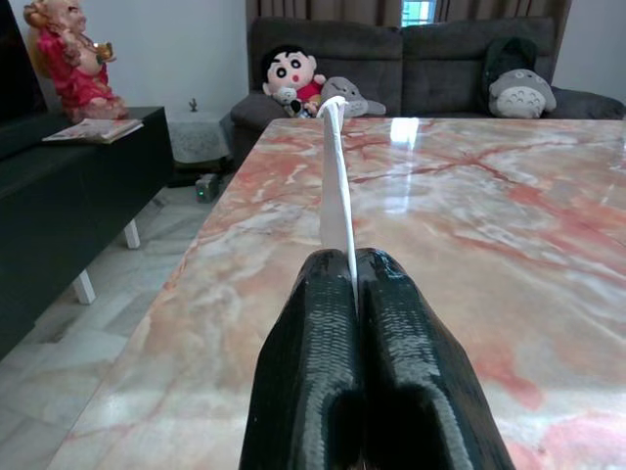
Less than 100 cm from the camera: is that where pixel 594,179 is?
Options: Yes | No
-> Yes
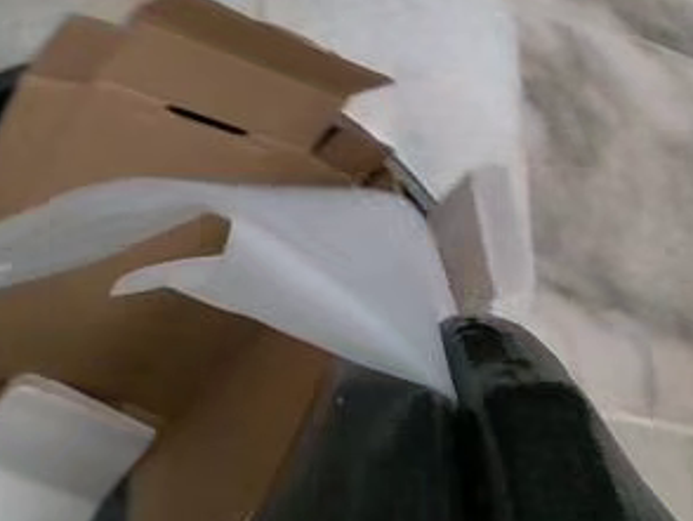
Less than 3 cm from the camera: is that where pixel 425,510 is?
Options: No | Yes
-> No
